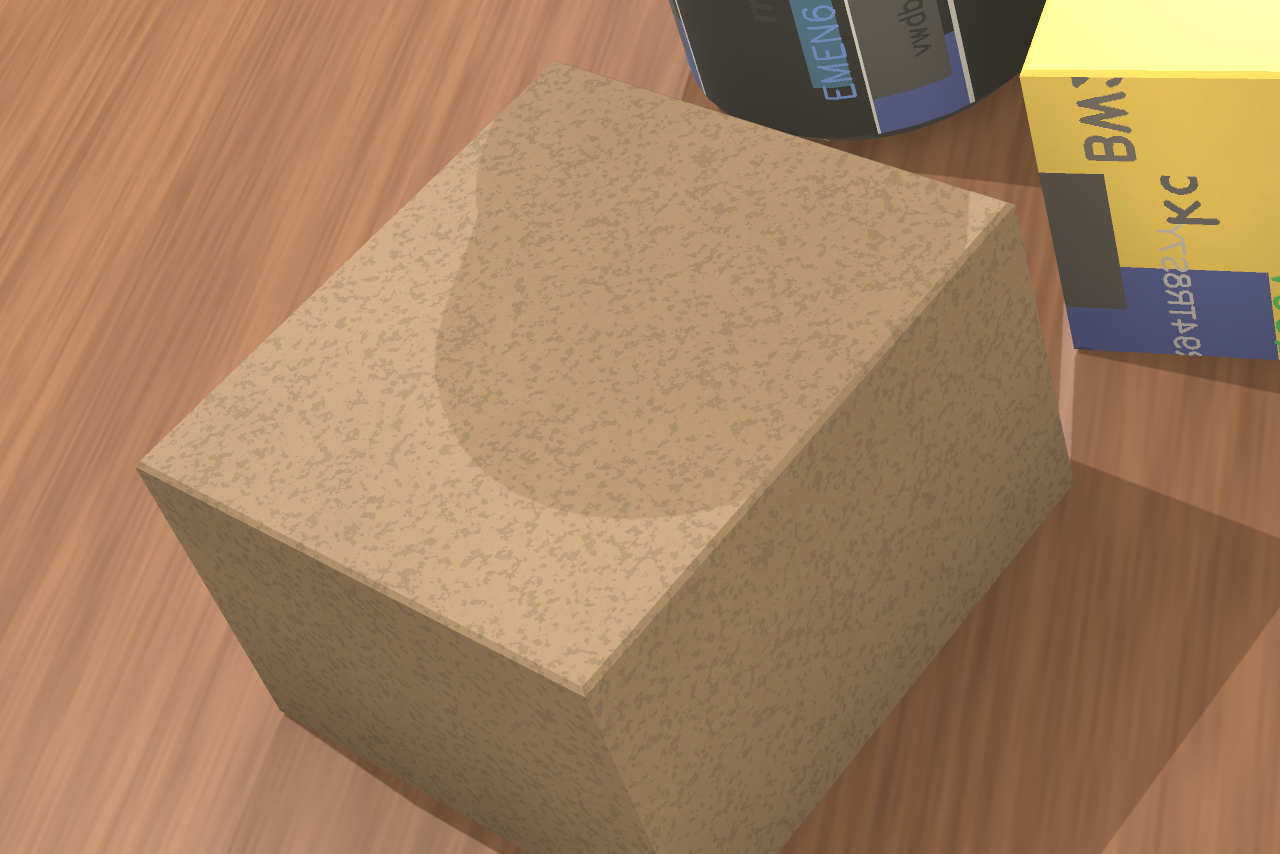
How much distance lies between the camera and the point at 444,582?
34.4 cm

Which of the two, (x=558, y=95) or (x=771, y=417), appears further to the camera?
(x=558, y=95)

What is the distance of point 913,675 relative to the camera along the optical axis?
1.275 feet

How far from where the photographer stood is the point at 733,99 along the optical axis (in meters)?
0.484

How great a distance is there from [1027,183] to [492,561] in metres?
0.162

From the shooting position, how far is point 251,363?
1.268 feet

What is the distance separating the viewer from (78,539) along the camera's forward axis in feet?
1.522

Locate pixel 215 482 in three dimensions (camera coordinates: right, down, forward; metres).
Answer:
(-0.062, 0.008, 0.370)

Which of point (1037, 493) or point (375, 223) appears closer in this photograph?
point (1037, 493)

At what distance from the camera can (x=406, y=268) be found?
1.287 feet

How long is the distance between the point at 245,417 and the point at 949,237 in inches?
4.25

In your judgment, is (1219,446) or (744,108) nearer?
(1219,446)

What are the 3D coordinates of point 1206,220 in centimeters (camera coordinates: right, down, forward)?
(8.9, -3.3, 39.8)

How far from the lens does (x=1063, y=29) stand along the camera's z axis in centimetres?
39.2

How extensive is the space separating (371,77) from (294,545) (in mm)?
205

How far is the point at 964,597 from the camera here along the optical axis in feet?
1.290

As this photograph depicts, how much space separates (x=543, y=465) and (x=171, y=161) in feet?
0.698
